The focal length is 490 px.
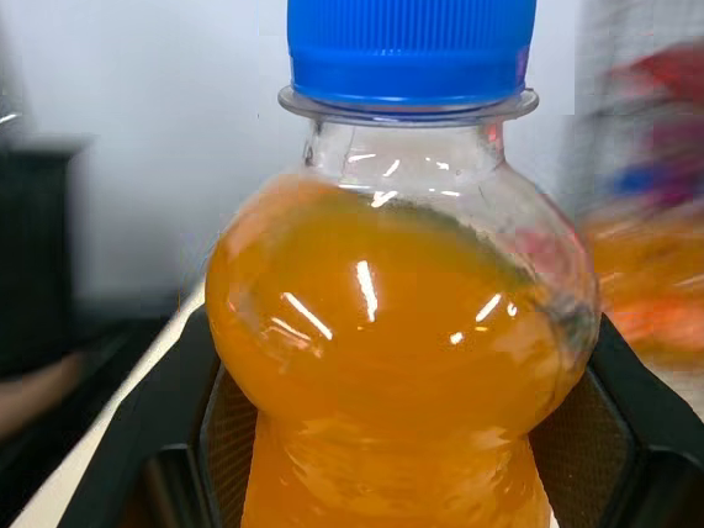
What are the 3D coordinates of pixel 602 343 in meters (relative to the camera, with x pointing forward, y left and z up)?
(0.073, -0.037, -0.012)

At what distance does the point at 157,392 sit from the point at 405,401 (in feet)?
0.105

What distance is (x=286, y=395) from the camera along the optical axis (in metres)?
0.062

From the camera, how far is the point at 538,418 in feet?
0.219

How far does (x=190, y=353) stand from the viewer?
6.9 centimetres

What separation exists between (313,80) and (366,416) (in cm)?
4.3

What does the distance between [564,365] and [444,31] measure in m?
0.044

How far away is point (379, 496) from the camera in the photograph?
0.237 feet

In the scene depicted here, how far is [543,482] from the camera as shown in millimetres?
82

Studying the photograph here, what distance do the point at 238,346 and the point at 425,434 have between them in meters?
0.027

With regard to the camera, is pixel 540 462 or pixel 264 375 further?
pixel 540 462

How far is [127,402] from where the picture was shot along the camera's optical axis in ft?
0.205

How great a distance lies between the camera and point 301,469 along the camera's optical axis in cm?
7.3

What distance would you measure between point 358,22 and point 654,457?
63mm

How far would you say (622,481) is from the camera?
62 mm

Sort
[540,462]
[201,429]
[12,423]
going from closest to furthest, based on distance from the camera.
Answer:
[201,429], [540,462], [12,423]

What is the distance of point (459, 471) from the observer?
0.071 m

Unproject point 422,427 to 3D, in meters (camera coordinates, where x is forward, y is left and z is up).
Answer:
(0.063, -0.009, -0.021)

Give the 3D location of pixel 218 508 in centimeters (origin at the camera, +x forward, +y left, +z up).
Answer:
(6.4, 1.8, -3.2)

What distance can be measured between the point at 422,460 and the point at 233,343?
0.101ft

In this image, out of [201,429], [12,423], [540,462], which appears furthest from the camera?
[12,423]

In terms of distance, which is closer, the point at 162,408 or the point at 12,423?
the point at 162,408

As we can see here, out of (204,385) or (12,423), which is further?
(12,423)
